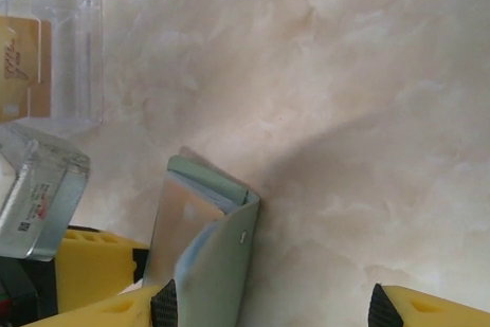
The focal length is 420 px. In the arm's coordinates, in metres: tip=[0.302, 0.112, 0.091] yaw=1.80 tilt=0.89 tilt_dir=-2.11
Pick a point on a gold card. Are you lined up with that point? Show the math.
Gold card: pixel (5, 66)
Spot straight below the gripper: (418, 263)
Offset right in the picture ≈ -0.294 m
Offset up in the picture ≈ 0.128 m
Picture right, in the arm's axes = (cos(yaw), sin(yaw)) = (cos(1.80), sin(1.80)) = (-0.227, 0.974)
Picture up, in the arm's axes = (-sin(yaw), cos(yaw)) = (-0.974, -0.227)
Move = offset right × picture right + offset up × picture up = -0.294 × (-0.227, 0.974) + 0.128 × (-0.974, -0.227) = (-0.058, -0.315) m
New position = tip + move = (0.302, 0.112) + (-0.058, -0.315) = (0.244, -0.203) m
Distance to move = √((-0.058)² + (-0.315)²) = 0.320 m
Lined up (within 0.02 m)? 0.320 ≥ 0.02, so no
